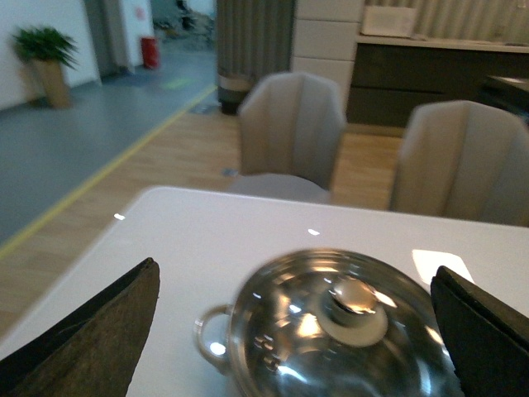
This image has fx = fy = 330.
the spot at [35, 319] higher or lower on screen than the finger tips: Lower
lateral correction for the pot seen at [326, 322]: Right
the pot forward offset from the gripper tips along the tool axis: 163 mm
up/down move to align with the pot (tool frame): Down by 216 mm
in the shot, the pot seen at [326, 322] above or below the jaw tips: Below
